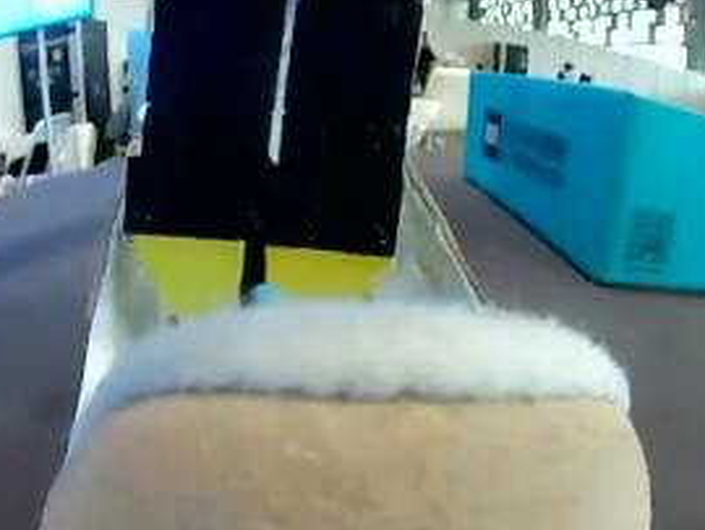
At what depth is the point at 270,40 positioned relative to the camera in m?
0.082

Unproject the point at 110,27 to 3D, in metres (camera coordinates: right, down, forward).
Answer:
(-2.257, -2.495, 4.720)

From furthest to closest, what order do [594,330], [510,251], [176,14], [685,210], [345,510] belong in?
[510,251] > [685,210] > [594,330] > [176,14] > [345,510]

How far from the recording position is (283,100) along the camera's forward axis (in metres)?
0.083

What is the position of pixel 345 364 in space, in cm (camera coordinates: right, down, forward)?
(-0.1, 0.9, 4.8)

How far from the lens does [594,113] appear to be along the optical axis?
1.226 ft

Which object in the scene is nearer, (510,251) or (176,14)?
(176,14)

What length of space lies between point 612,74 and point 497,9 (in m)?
1.603

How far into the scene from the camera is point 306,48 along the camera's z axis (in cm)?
8.3

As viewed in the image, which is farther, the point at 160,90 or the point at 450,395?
the point at 160,90

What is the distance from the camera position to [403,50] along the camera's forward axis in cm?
8.4

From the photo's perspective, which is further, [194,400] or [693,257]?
[693,257]

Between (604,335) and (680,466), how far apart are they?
115 millimetres

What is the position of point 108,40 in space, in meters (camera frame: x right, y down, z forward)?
(-2.218, -2.293, 4.610)

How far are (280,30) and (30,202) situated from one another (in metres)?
0.726

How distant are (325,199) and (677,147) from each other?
350 millimetres

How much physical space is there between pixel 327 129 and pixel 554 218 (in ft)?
1.309

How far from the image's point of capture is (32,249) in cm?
45.6

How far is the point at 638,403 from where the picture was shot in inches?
9.25

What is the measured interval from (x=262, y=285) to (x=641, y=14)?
716.8 centimetres

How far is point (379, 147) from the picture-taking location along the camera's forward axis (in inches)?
3.34

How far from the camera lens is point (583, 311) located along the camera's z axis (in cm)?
32.8

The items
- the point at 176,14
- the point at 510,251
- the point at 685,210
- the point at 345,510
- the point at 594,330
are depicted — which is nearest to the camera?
the point at 345,510
